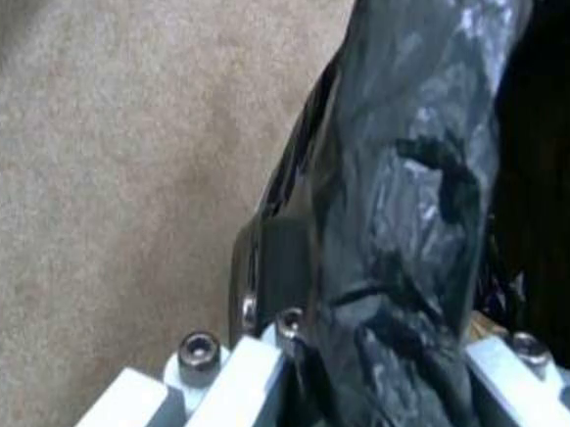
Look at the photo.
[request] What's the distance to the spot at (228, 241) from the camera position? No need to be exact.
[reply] 50 cm from the camera.
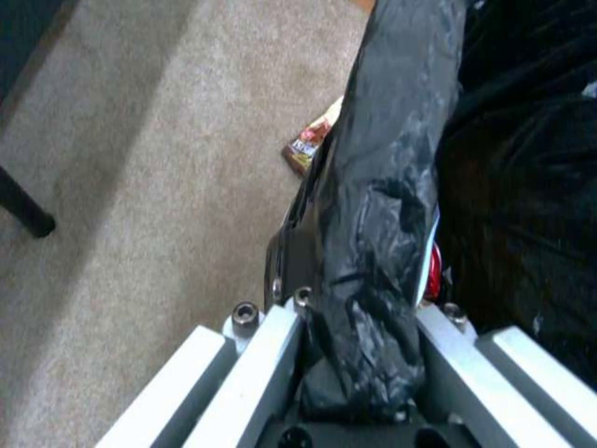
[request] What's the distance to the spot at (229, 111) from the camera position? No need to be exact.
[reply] 55 cm from the camera.
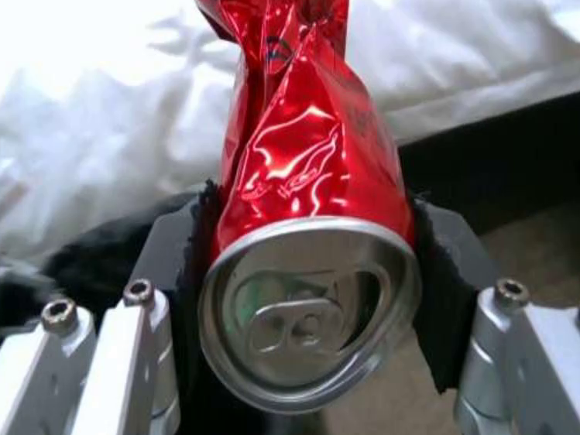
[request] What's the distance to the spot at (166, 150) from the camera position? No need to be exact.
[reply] 44 cm from the camera.
